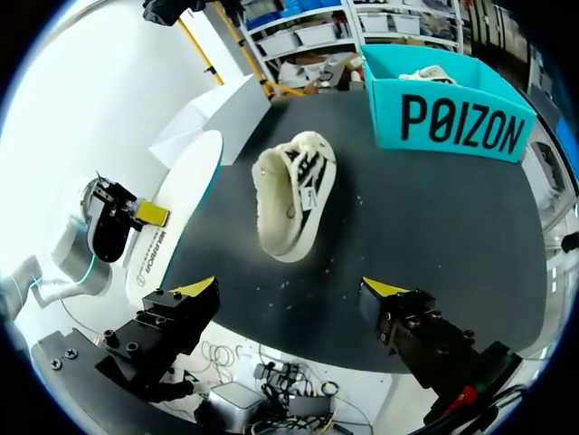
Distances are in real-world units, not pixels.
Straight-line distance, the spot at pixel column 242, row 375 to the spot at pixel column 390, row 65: 60 inches.
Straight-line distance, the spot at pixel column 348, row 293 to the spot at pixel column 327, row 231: 4 inches.
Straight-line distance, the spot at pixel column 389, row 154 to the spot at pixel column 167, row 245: 15 inches.
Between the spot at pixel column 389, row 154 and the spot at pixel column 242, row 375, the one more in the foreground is the spot at pixel column 389, row 154.
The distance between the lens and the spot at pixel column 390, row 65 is 14 inches.
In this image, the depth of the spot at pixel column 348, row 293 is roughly 10 inches.
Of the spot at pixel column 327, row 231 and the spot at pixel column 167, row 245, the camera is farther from the spot at pixel column 327, row 231.
